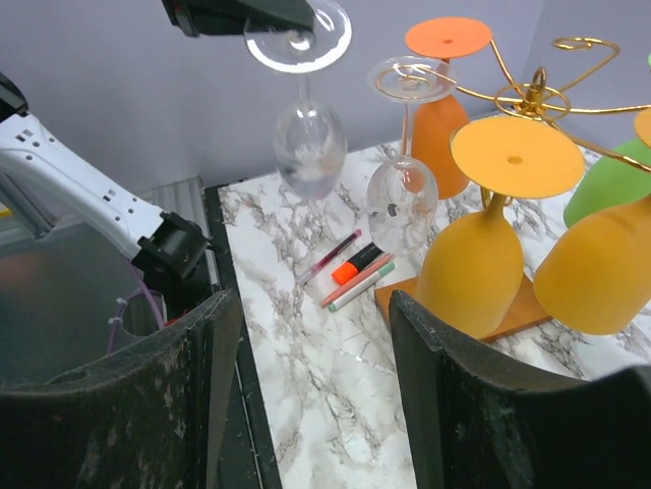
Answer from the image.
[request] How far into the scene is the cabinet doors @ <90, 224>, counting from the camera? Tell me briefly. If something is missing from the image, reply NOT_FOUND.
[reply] NOT_FOUND
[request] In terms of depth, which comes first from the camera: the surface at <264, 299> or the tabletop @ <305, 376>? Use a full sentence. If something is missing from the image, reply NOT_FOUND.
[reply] Between the tabletop @ <305, 376> and the surface at <264, 299>, the nearer to the camera turns out to be the tabletop @ <305, 376>.
